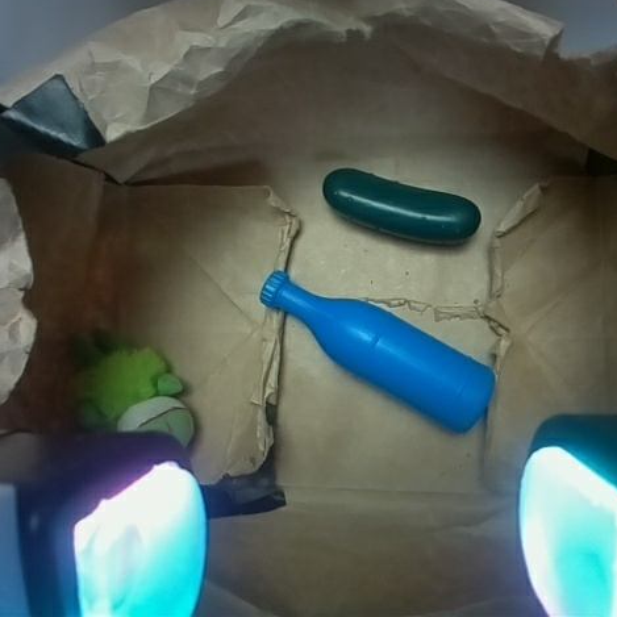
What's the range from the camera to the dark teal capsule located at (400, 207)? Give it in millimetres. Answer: The depth is 191 mm.
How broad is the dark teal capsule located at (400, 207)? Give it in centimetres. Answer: Best guess: 2.3 cm.
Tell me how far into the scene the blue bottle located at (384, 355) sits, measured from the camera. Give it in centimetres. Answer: It's about 18.3 cm away.
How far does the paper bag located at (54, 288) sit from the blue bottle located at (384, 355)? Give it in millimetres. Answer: Straight line: 149 mm.
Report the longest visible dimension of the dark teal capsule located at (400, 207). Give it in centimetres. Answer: close to 7.1 cm
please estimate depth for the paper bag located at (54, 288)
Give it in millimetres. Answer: 189 mm from the camera.
